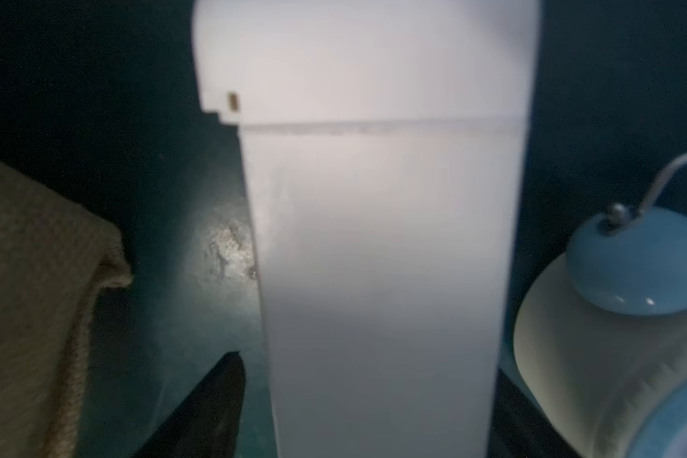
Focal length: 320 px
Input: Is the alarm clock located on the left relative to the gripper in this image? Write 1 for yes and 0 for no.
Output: 0
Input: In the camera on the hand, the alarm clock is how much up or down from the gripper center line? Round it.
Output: up 0.02 meters
